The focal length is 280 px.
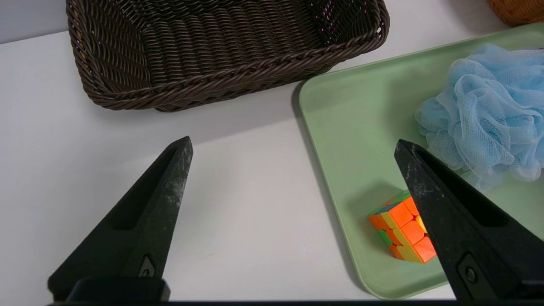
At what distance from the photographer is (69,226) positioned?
0.996 feet

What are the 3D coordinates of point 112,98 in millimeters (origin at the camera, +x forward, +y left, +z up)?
(241, 141, 50)

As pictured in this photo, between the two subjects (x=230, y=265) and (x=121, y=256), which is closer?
(x=121, y=256)

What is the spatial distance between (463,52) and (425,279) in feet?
1.002

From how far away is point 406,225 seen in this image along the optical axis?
0.829 feet

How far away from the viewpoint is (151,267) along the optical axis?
0.079 meters

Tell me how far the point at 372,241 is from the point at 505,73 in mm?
207

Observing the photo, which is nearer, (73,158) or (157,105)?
(157,105)

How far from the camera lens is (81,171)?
0.322m

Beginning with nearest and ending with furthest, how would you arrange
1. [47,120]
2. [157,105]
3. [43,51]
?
[157,105]
[47,120]
[43,51]

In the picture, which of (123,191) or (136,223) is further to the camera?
(123,191)

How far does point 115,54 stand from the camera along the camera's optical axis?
0.954ft

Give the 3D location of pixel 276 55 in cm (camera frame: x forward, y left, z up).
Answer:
(36.0, -0.6, 13.0)

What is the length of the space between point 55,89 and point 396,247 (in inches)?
17.89

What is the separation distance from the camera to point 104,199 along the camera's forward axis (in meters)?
0.313

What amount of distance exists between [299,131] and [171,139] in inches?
6.17

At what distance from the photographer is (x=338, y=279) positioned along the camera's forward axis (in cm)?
29.2

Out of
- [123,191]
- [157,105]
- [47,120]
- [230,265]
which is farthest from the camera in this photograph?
[47,120]

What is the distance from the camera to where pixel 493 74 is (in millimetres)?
261

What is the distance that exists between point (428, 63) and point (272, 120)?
0.229 metres

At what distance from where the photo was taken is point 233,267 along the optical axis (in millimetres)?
294

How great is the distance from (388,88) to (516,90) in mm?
135

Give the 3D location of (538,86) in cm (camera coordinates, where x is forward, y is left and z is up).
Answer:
(24.0, -23.5, 6.0)
